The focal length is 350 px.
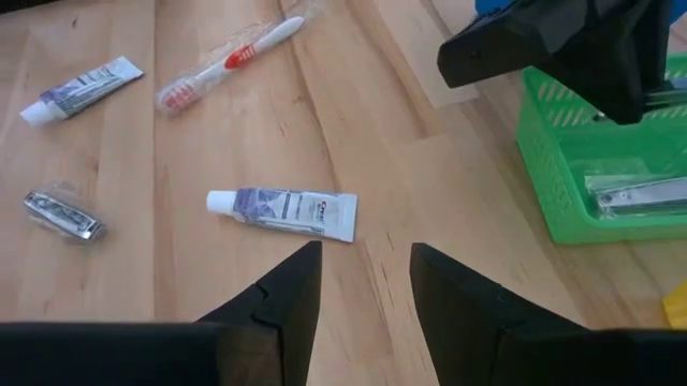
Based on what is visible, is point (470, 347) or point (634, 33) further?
point (634, 33)

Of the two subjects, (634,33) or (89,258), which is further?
(89,258)

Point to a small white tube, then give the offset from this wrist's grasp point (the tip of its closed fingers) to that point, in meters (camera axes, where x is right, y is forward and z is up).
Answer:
(284, 210), offset (-0.048, 0.125, 0.008)

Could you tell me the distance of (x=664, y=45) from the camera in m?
0.183

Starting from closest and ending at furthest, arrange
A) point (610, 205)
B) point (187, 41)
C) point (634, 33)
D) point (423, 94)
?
point (634, 33) → point (610, 205) → point (423, 94) → point (187, 41)

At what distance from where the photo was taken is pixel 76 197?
0.269 meters

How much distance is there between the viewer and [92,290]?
0.231 metres

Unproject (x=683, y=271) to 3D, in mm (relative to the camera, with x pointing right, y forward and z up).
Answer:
(206, 208, -46)

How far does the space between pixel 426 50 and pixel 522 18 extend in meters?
0.199

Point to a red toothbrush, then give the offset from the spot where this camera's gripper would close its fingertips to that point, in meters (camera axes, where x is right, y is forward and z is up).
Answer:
(227, 62), offset (-0.115, 0.209, 0.140)

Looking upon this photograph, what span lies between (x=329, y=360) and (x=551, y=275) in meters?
0.145

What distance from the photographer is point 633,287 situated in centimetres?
20.5

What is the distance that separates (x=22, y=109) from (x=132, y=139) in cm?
12.9

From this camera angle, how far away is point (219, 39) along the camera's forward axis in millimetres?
351

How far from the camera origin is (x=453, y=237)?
230mm

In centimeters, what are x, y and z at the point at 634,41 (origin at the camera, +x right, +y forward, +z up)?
(15.8, 18.5, 8.2)

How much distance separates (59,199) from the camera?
262mm

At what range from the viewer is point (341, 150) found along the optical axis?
271mm

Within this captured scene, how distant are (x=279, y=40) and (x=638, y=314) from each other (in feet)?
1.137
